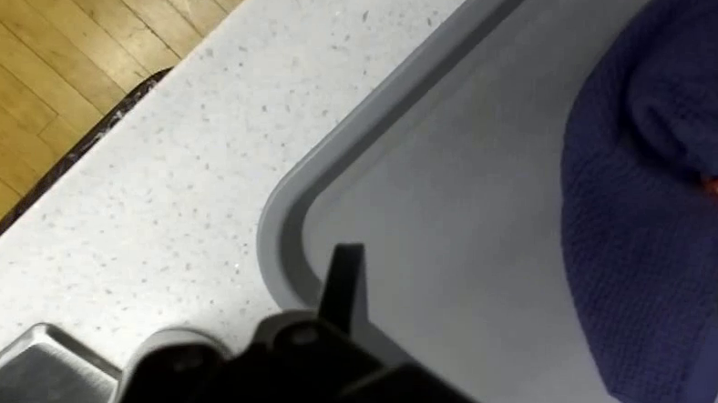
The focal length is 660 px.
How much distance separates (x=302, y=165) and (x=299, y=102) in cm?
3.0

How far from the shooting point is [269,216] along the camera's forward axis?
32.1 centimetres

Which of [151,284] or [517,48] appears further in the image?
[151,284]

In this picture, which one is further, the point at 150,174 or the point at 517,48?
the point at 150,174

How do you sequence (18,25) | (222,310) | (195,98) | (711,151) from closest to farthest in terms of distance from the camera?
(711,151)
(195,98)
(222,310)
(18,25)

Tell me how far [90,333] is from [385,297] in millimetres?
159

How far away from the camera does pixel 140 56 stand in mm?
1199

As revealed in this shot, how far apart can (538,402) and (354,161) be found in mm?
181

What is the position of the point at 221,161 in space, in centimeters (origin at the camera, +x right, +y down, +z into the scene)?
(-6.6, -1.9, 32.8)

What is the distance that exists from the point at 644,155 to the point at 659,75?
0.129 feet

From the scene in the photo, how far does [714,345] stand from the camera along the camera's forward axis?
33.7 centimetres

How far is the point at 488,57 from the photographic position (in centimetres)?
30.0

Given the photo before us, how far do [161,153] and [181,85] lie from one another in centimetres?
3.5

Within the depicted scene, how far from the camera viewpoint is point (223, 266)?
13.84 inches

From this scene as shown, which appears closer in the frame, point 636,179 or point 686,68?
point 686,68

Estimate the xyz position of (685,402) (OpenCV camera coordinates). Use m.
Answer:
(0.181, 0.112, 0.355)

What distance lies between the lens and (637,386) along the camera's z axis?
1.168ft

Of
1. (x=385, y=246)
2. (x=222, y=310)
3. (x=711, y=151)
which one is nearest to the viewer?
(x=711, y=151)

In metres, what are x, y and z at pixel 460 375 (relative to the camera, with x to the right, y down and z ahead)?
(0.057, 0.098, 0.372)

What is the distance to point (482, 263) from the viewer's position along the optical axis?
343 mm

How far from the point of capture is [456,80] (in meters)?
0.305

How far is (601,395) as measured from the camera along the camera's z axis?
1.235 ft

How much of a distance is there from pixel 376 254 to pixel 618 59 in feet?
0.493
